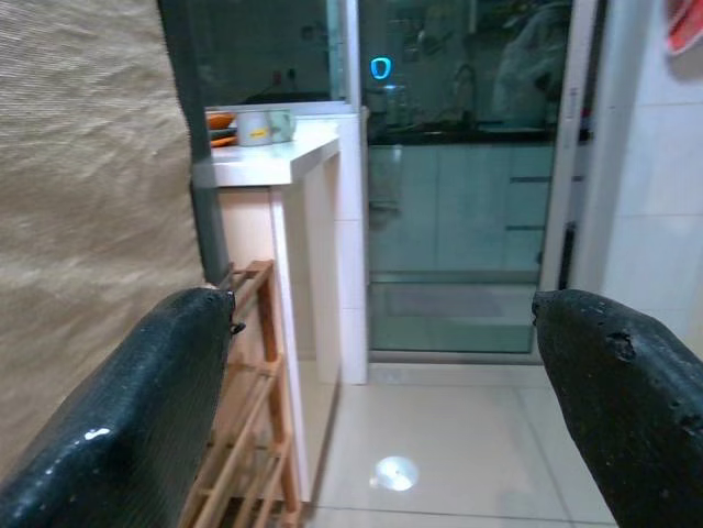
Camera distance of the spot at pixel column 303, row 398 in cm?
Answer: 85.8
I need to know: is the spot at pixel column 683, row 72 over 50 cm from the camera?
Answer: Yes
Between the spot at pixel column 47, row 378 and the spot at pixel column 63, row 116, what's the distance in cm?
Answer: 17.9
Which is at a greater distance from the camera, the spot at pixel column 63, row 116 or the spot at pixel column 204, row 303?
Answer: spot at pixel column 63, row 116
